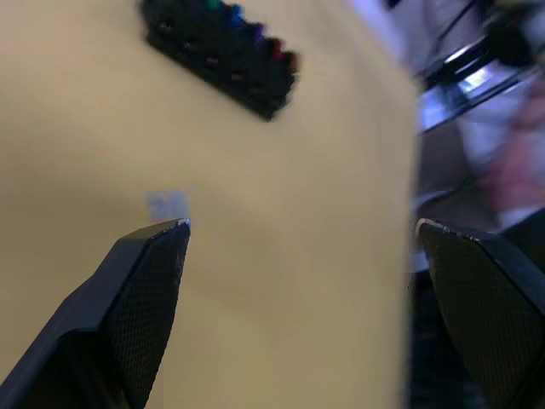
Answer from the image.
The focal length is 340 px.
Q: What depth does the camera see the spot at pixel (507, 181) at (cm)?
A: About 83.5 cm
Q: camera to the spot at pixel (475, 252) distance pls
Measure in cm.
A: About 7.4 cm
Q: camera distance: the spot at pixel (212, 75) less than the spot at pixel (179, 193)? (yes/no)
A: No
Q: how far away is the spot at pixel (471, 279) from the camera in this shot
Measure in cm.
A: About 7.6 cm
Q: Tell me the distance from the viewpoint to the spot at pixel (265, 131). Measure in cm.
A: About 23.6 cm
